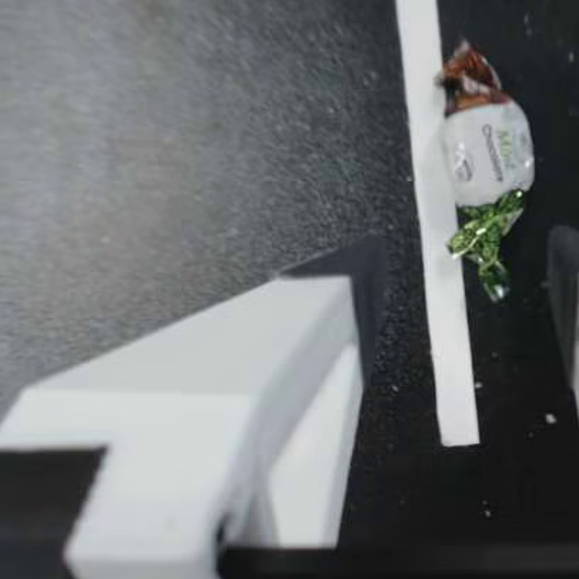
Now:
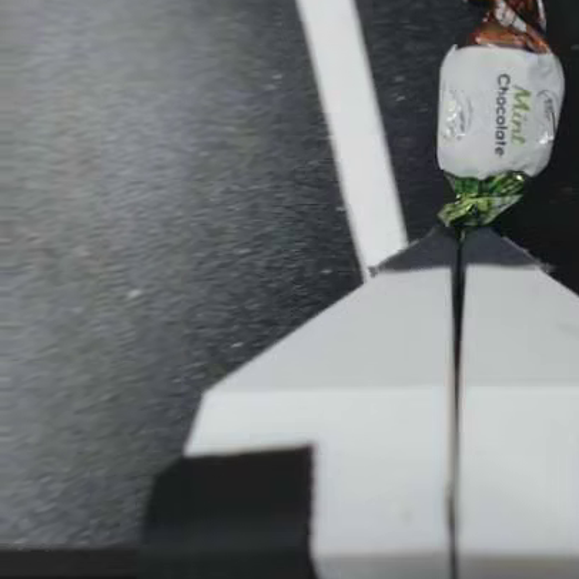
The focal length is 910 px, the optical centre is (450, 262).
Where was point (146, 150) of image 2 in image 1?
[261, 108]
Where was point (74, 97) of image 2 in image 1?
[211, 63]
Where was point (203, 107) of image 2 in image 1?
[311, 79]
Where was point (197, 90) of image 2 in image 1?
[308, 66]
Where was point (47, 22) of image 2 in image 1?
[199, 4]
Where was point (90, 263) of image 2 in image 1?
[202, 193]
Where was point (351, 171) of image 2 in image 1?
[420, 139]
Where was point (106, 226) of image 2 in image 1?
[219, 165]
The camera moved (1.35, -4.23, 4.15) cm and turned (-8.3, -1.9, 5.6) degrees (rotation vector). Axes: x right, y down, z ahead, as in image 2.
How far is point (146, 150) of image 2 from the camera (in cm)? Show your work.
In image 1: (261, 108)
Lens distortion: small
Corrected for the turn = (261, 108) rotated by (8.3, 1.9, -5.6) degrees = (265, -12)
Shift in y = -12 − 150 = -162 px
Pixels from centre = -12 − 262 = -274 px
Depth = (focal length × move down − pixels from centre × move ahead) / shift = (910 × (-4.23) − (-274) × 4.15) / (-162) = (-3849.3 − (-1137.1)) / (-162) = -2712.2 / (-162) = 16.7 cm
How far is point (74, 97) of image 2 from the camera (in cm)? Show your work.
In image 1: (211, 63)
Lens distortion: small
Corrected for the turn = (211, 63) rotated by (8.3, 1.9, -5.6) degrees = (208, -54)
Shift in y = -54 − 97 = -151 px
Pixels from centre = -54 − 262 = -316 px
Depth = (focal length × move down − pixels from centre × move ahead) / shift = (910 × (-4.23) − (-316) × 4.15) / (-151) = (-3849.3 − (-1311.4)) / (-151) = -2537.9 / (-151) = 16.8 cm
